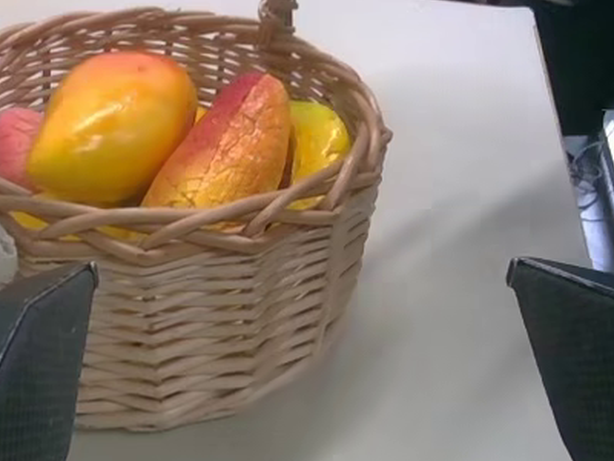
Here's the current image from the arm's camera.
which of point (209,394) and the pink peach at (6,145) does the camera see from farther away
the pink peach at (6,145)
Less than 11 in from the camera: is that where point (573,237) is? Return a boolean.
False
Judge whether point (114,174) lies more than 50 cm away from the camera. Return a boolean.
False
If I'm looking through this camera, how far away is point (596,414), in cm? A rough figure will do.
I'd say 8 cm.
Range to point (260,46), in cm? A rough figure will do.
It's roughly 32 cm from the lens.
